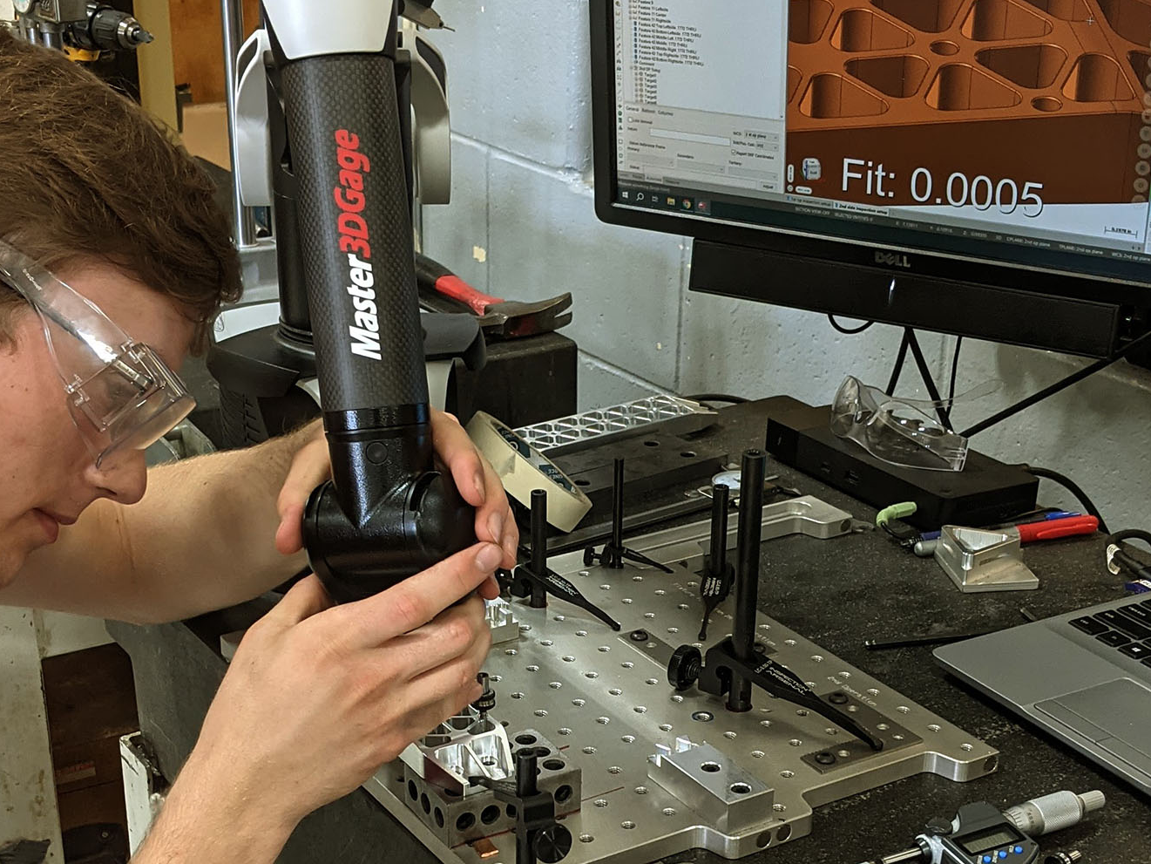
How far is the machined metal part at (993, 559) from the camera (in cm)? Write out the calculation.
Edge pixels: (943, 527), (1038, 586)
True size ≈ 7.9 cm
Size in the image = sqrt((1038 - 943)^2 + (586 - 527)^2) = 112 px
Focal length ≈ 1650 px
Depth = focal length * true size / size in the image = 1650 * 7.9 / 112 = 116.4 cm
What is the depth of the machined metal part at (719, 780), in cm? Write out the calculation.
Edge pixels: (657, 749), (760, 820)
True size ≈ 6.6 cm
Size in the image = sqrt((760 - 657)^2 + (820 - 749)^2) = 125 px
Depth = focal length * true size / size in the image = 1650 * 6.6 / 125 = 87.1 cm
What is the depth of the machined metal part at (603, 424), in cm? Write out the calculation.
Edge pixels: (522, 438), (710, 408)
True size ≈ 16.0 cm
Size in the image = sqrt((710 - 522)^2 + (438 - 408)^2) = 190 px
Depth = focal length * true size / size in the image = 1650 * 16.0 / 190 = 138.9 cm
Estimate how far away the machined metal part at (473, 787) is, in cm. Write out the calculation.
Edge pixels: (388, 786), (554, 744)
True size ≈ 8.8 cm
Size in the image = sqrt((554 - 388)^2 + (786 - 744)^2) = 171 px
Depth = focal length * true size / size in the image = 1650 * 8.8 / 171 = 84.9 cm
